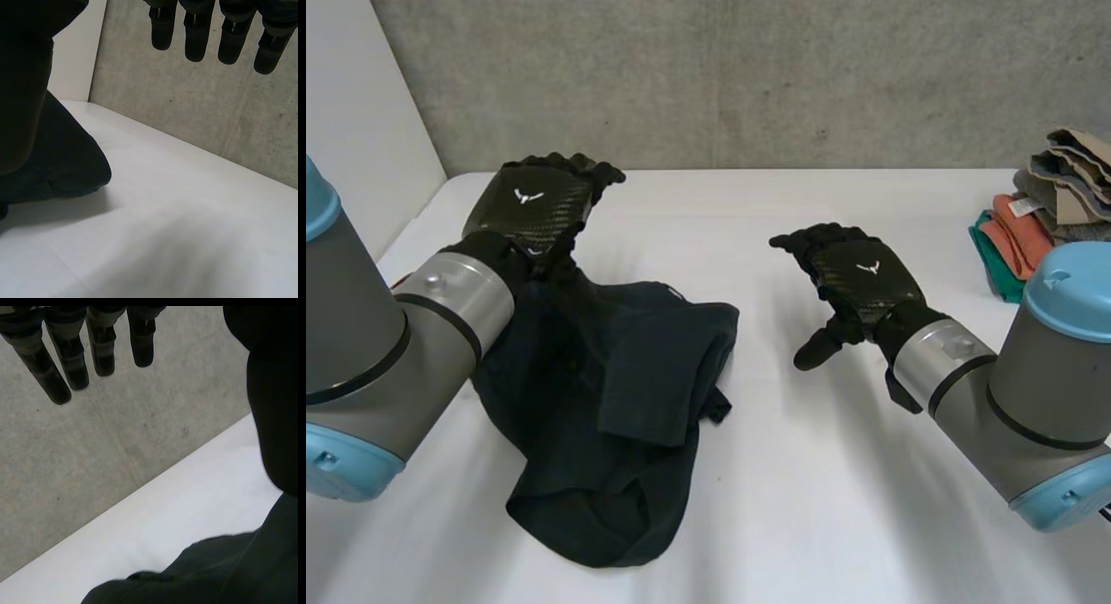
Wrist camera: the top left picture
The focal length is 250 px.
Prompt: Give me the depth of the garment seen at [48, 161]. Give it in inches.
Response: 8.6 in

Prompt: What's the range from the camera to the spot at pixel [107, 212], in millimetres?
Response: 276 mm

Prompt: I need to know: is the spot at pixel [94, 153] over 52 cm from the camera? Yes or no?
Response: No

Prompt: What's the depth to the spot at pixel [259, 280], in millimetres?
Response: 233 mm

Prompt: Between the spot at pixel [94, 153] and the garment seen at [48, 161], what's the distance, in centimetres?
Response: 5.2 cm

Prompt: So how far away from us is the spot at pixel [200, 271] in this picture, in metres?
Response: 0.226 m

